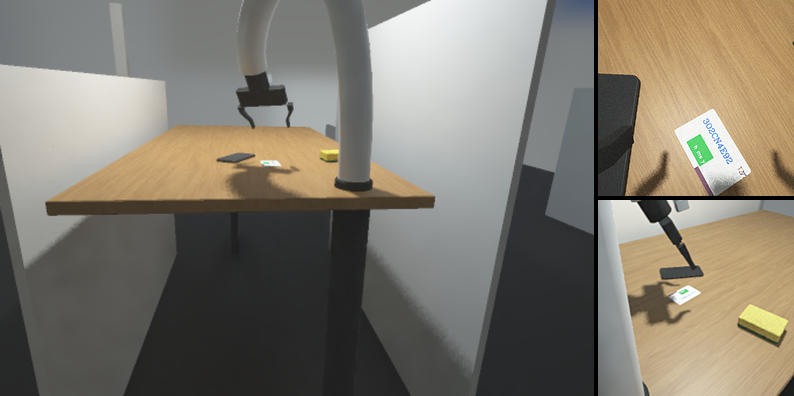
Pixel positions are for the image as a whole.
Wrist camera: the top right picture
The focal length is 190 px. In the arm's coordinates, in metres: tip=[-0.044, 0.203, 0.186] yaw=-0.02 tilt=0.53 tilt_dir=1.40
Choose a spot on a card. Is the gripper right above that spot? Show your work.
Card: at (712, 153)
Going straight down, the gripper lands at: (710, 142)
Offset right in the image ~ 0.002 m
Offset up in the image ~ -0.011 m
Image right, in the arm's axes = (cos(yaw), sin(yaw)) = (cos(-0.02), sin(-0.02)) = (1.000, -0.020)
Image up, in the arm's axes = (-sin(yaw), cos(yaw)) = (0.020, 1.000)
Move = offset right * image right + offset up * image up = 0.002 * (1.000, -0.020) + (-0.011) * (0.020, 1.000) = (0.002, -0.011) m
New position = tip + move = (-0.044, 0.203) + (0.002, -0.011) = (-0.042, 0.192) m
Distance to move = sqrt(0.002**2 + (-0.011)**2) = 0.011 m
Lined up (within 0.02 m)? 0.011 < 0.02, so yes
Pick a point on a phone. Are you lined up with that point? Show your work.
Phone: at (604, 118)
Going straight down, the gripper lands at: (710, 142)
Offset right in the image ~ -0.120 m
Offset up in the image ~ 0.030 m
Image right, in the arm's axes = (cos(yaw), sin(yaw)) = (cos(-0.02), sin(-0.02)) = (1.000, -0.020)
Image up, in the arm's axes = (-sin(yaw), cos(yaw)) = (0.020, 1.000)
Move = offset right * image right + offset up * image up = -0.120 * (1.000, -0.020) + 0.030 * (0.020, 1.000) = (-0.119, 0.032) m
New position = tip + move = (-0.044, 0.203) + (-0.119, 0.032) = (-0.163, 0.235) m
Distance to move = sqrt((-0.119)**2 + 0.032**2) = 0.123 m
Lined up (within 0.02 m)? 0.123 >= 0.02, so no
